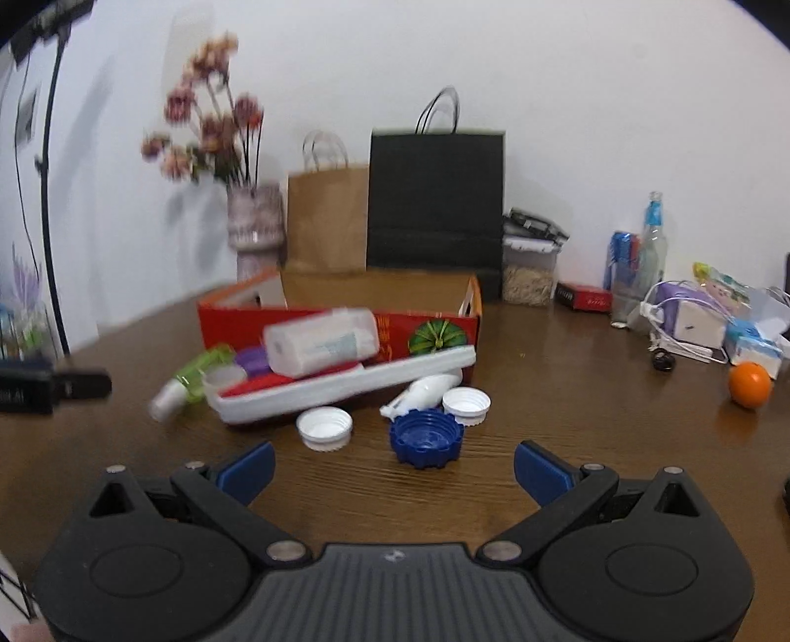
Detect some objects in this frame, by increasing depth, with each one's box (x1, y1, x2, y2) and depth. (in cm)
blue plastic cap: [216, 441, 276, 506], 10.0 cm
blue plastic cap: [514, 443, 576, 507], 10.5 cm
blue plastic cap: [390, 409, 464, 470], 25.9 cm
white plastic cap: [296, 406, 353, 451], 26.9 cm
white plastic cap: [149, 379, 188, 422], 28.9 cm
white plastic tray: [208, 346, 476, 424], 29.1 cm
white plastic cap: [442, 387, 491, 426], 29.9 cm
green plastic bottle: [149, 344, 235, 421], 30.5 cm
red cardboard box: [198, 269, 482, 362], 58.1 cm
black paper bag: [367, 132, 504, 300], 62.0 cm
red cardboard box: [554, 282, 612, 313], 62.3 cm
flower vase: [228, 182, 285, 281], 71.6 cm
brown paper bag: [286, 132, 369, 273], 72.1 cm

